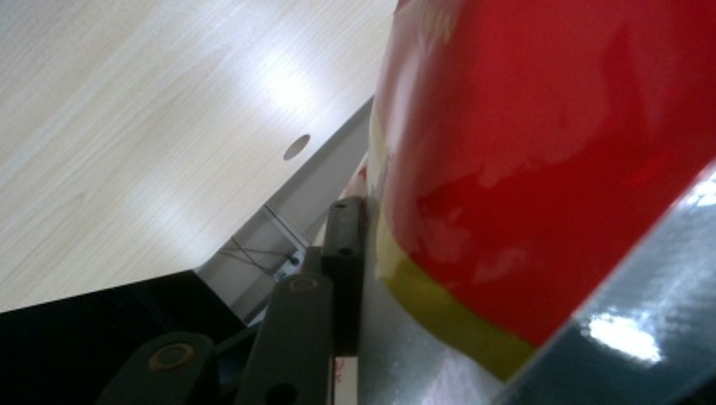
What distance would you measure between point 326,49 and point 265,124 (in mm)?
101

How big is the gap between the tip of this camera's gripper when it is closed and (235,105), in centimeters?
26.5

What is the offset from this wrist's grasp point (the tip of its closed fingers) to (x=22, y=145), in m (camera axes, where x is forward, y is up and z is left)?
(0.094, 0.038, 0.198)

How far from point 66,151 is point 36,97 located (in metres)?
0.05

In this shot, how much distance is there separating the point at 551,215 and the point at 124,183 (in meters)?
0.34

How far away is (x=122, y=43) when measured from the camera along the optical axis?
19.6 cm

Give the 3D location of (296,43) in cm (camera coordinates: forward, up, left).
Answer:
(31.5, 13.7, 5.3)

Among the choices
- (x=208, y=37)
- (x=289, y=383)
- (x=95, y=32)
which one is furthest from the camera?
(x=208, y=37)

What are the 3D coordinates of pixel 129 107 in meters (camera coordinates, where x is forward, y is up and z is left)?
(0.240, 0.063, 0.151)

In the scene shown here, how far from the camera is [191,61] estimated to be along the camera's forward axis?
24.6 centimetres

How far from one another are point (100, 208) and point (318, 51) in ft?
0.79

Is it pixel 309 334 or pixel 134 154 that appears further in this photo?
pixel 134 154

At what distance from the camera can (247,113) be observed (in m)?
0.36

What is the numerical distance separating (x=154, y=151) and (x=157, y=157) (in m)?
0.01

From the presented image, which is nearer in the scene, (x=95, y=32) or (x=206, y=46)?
(x=95, y=32)

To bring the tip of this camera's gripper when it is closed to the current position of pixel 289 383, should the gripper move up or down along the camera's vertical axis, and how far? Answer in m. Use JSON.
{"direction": "down", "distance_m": 0.021}

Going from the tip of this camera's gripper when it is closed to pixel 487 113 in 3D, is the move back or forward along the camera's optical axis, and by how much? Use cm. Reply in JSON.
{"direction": "back", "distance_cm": 5.8}

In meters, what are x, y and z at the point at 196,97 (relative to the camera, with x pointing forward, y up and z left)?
(0.282, 0.081, 0.124)

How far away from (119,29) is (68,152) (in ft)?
0.32

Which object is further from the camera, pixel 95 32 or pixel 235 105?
pixel 235 105

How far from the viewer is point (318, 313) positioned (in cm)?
7.1

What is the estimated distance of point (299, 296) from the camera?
7.5 centimetres

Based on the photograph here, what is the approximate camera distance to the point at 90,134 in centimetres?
23.6

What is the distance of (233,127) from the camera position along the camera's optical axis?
0.36m

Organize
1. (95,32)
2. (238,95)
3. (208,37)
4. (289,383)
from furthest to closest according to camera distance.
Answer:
(238,95), (208,37), (95,32), (289,383)

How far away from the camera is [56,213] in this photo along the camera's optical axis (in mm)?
277

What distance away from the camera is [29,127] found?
19.9 cm
